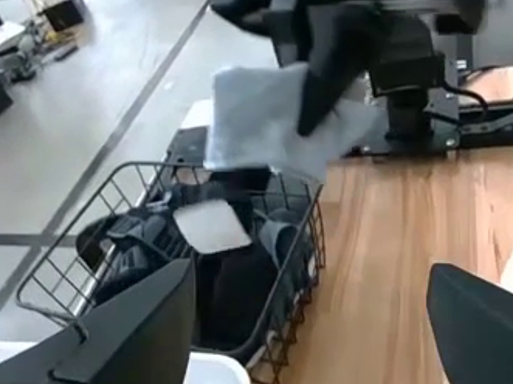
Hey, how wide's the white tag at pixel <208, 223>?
Approximately 2.4 in

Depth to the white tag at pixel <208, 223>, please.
Approximately 19.7 in

